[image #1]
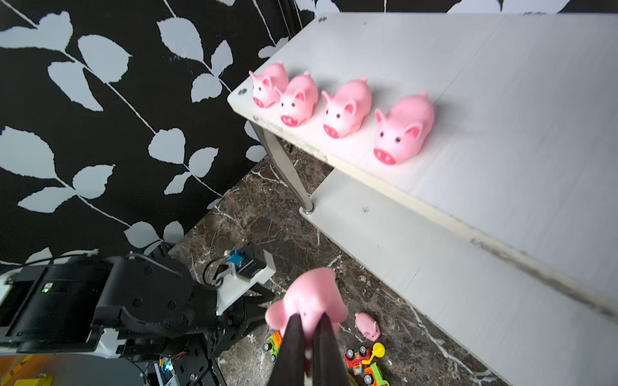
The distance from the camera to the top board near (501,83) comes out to 6.3 in.
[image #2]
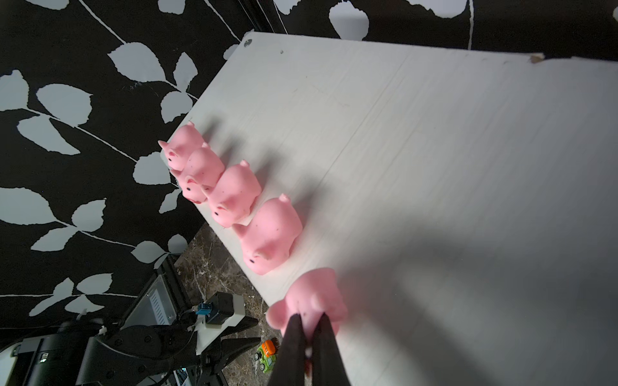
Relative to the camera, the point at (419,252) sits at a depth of 4.3 in.
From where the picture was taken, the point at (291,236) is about 5.3 in away.
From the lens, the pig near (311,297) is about 3.6 in away.
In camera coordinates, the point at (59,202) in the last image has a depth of 20.4 in.
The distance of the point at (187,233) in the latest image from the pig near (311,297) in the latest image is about 32.0 in.
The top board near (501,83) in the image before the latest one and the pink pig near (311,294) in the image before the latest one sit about 7.7 in from each other.
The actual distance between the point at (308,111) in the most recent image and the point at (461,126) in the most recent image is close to 4.3 in.
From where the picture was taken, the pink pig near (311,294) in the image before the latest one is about 3.7 in away.
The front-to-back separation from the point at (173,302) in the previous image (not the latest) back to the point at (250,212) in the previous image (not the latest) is 17.1 in.
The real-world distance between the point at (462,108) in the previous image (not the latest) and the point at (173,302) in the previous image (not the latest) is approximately 11.7 in.
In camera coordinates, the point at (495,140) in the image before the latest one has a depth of 5.5 in.
